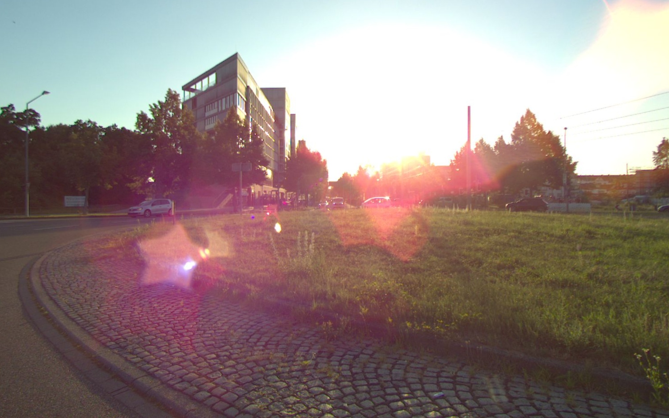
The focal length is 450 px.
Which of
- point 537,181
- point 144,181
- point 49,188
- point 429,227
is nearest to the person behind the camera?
point 429,227

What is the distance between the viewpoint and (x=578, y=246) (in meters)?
10.0

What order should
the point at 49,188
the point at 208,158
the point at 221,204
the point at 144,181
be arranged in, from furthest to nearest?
the point at 221,204, the point at 49,188, the point at 208,158, the point at 144,181

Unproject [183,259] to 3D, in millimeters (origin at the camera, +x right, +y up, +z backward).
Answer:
(-2912, -949, -8418)

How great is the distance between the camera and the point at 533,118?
70.9 m

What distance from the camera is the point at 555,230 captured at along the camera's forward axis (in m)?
12.7

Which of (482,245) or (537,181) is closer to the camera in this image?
(482,245)

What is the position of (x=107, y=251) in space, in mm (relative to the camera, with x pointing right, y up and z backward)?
(-5702, -1045, -10825)

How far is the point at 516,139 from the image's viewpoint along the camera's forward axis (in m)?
72.3

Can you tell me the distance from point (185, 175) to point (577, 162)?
57.0 meters

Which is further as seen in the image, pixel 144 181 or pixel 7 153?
pixel 7 153

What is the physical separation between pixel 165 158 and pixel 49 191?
31014mm

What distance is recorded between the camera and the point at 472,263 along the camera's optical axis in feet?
25.6

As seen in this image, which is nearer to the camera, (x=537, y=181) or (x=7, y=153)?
(x=7, y=153)

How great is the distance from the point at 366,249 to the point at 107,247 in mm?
6820

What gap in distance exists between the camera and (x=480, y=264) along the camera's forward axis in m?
7.86

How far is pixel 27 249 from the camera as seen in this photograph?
1231 cm

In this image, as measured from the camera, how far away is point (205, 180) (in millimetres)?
47592

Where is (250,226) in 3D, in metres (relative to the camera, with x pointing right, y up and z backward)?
(-3.19, -0.63, -16.57)

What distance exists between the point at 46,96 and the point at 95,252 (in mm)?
31756

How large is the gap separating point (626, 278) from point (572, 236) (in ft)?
19.1

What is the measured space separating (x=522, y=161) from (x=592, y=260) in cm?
6663

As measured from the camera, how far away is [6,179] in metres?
48.8
